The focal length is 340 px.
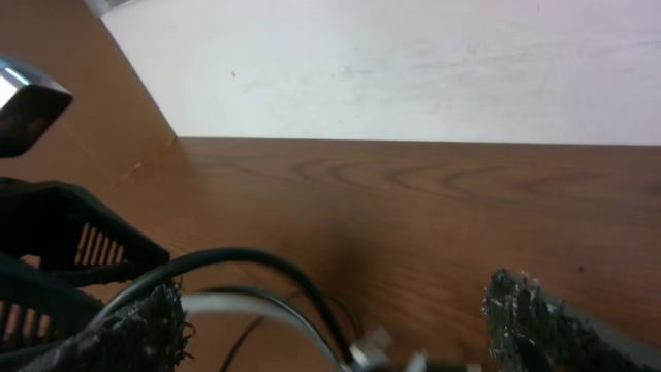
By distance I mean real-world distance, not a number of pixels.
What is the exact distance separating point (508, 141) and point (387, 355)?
15.66 inches

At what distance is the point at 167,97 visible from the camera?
35.88 inches

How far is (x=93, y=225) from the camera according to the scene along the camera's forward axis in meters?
0.203

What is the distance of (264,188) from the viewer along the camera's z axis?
654 millimetres

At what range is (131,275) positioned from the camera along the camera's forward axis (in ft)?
0.692

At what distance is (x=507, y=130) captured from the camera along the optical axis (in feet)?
1.767

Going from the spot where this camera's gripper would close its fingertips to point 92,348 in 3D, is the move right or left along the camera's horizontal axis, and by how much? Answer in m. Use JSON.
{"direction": "left", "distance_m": 0.044}

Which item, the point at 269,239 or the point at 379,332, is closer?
the point at 379,332

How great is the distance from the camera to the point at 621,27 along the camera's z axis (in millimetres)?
399

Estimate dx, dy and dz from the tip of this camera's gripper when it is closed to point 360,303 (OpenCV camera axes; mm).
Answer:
(40, 107, 304)

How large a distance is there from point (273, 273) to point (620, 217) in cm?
43.4

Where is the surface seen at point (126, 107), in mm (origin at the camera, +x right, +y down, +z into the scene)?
(-540, -205, 894)

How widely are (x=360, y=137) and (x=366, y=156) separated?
0.070 m

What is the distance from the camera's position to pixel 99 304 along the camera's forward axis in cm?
13.3

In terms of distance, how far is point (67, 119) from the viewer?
78.0 cm

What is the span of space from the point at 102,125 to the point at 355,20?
700 mm

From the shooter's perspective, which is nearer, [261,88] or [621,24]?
[621,24]

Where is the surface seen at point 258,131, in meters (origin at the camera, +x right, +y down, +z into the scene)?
(-0.170, -0.130, 0.828)

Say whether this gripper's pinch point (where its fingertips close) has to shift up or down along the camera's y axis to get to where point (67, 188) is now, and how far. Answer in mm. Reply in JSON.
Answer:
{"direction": "up", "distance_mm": 32}

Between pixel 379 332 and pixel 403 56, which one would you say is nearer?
pixel 379 332

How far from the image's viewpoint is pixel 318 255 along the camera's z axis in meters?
0.478

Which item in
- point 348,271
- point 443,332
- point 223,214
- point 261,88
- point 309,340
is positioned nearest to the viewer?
point 443,332

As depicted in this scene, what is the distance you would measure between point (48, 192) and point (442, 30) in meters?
0.500

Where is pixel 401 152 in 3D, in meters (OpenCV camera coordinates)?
(0.134, -0.058, 0.610)

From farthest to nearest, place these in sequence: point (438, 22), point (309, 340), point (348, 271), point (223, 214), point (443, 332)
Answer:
1. point (223, 214)
2. point (438, 22)
3. point (348, 271)
4. point (309, 340)
5. point (443, 332)

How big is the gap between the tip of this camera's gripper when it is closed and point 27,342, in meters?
0.126

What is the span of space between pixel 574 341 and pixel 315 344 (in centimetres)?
35.4
